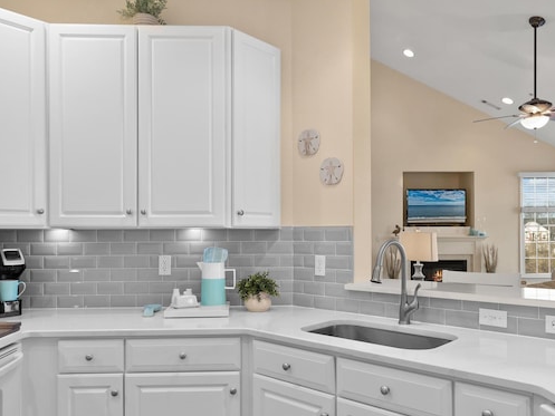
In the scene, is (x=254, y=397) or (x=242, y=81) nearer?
(x=254, y=397)

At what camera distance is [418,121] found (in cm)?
782

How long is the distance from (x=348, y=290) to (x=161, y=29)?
1.75 m

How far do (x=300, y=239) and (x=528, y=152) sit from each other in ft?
22.5

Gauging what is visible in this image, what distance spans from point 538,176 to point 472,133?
1.46 meters

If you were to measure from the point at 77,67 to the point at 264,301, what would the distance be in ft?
5.28

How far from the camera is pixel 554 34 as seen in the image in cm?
509

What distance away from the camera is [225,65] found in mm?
2678

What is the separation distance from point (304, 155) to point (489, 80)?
4.85 meters

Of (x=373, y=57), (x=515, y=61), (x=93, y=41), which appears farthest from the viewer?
(x=373, y=57)

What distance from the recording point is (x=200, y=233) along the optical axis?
9.62 ft

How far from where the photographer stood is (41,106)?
2540mm

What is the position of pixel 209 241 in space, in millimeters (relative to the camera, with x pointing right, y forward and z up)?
(-415, 2942, -205)

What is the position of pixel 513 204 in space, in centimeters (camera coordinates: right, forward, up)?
(391, 818, 5)

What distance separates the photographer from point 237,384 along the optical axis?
224cm

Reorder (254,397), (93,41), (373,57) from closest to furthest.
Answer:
1. (254,397)
2. (93,41)
3. (373,57)

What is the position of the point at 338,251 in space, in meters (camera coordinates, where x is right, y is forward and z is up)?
(0.35, 2.76, -0.25)

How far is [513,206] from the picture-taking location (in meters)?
8.18

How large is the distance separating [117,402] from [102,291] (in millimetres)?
825

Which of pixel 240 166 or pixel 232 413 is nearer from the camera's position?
pixel 232 413

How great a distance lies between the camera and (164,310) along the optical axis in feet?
8.71

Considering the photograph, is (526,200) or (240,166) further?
(526,200)

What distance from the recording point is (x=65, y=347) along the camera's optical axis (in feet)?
7.22
